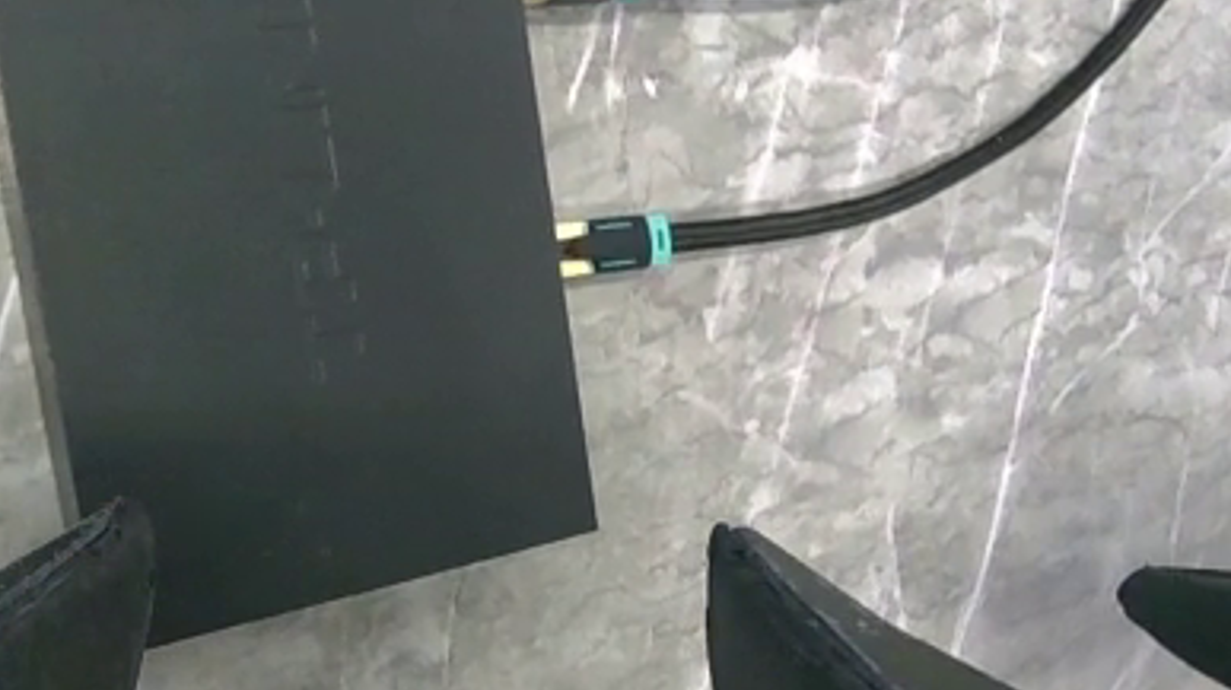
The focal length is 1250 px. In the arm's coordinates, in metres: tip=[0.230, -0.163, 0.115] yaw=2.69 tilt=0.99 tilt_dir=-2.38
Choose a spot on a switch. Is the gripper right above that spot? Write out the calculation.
Switch: at (259, 170)
Spot straight below the gripper: (238, 505)
Gap right in the picture ~ 0.003 m
Gap up in the picture ~ 0.059 m
Picture right, in the arm's axes = (cos(yaw), sin(yaw)) = (cos(2.69), sin(2.69)) = (-0.900, 0.436)
Picture up, in the arm's axes = (-sin(yaw), cos(yaw)) = (-0.436, -0.900)
Move = gap right * picture right + gap up * picture up = 0.003 * (-0.900, 0.436) + 0.059 * (-0.436, -0.900) = (-0.028, -0.052) m
New position = tip + move = (0.230, -0.163) + (-0.028, -0.052) = (0.202, -0.215) m
Distance to move = sqrt((-0.028)**2 + (-0.052)**2) = 0.059 m
Lined up (within 0.02 m)? 0.059 >= 0.02, so no
